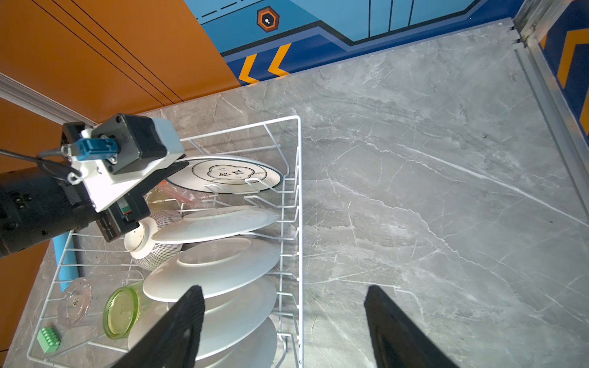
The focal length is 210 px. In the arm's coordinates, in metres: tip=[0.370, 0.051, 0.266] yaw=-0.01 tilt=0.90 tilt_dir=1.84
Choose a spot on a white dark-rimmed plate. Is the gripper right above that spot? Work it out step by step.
White dark-rimmed plate: pixel (221, 171)
Spot straight below the gripper: (340, 275)
Gap right in the picture ~ -0.135 m
Gap up in the picture ~ 0.128 m
Picture right, in the arm's axes = (cos(yaw), sin(yaw)) = (cos(-0.01), sin(-0.01)) = (1.000, -0.010)
Picture up, in the arm's axes = (-sin(yaw), cos(yaw)) = (0.010, 1.000)
Move = gap right * picture right + gap up * picture up = -0.135 * (1.000, -0.010) + 0.128 * (0.010, 1.000) = (-0.134, 0.129) m
Goal = tip + move = (0.370, 0.051) + (-0.134, 0.129) = (0.236, 0.180) m
Length of the move = sqrt((-0.134)**2 + 0.129**2) = 0.186 m
Lined up (within 0.02 m)? 0.186 >= 0.02, so no
